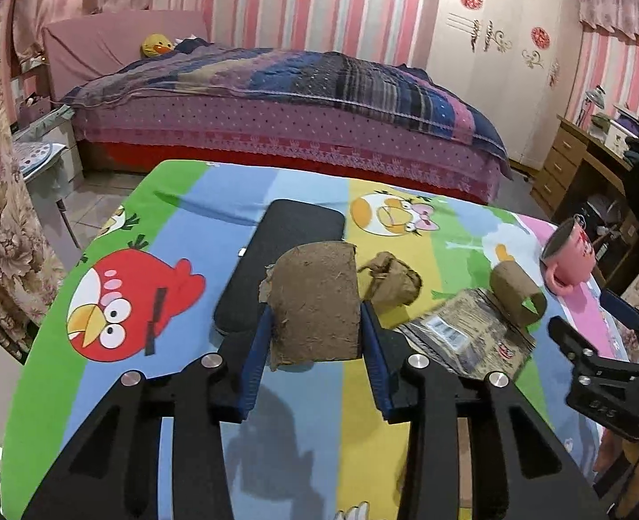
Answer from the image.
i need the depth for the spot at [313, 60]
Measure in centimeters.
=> 126.8 cm
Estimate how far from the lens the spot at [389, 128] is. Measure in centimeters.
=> 86.0 cm
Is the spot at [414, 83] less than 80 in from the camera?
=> yes
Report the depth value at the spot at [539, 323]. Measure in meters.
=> 0.223 m
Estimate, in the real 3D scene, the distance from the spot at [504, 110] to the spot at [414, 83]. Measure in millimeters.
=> 1542 mm
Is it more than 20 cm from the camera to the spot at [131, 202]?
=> yes
